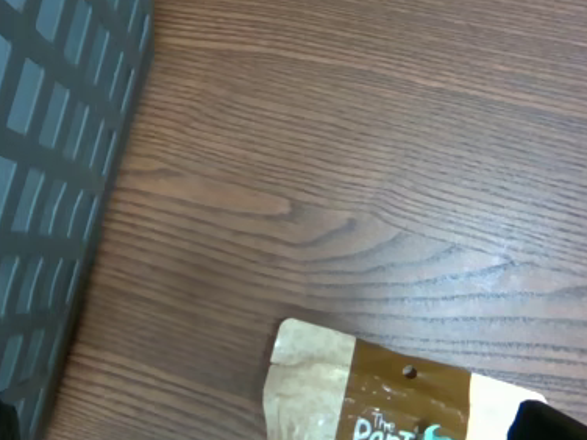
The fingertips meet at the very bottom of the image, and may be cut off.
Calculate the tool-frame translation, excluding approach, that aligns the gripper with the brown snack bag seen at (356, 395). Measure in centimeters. The gripper should go 5.4 centimeters to the right and 11.8 centimeters down.
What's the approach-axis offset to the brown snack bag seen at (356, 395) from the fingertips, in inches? Around 5.4 inches forward.
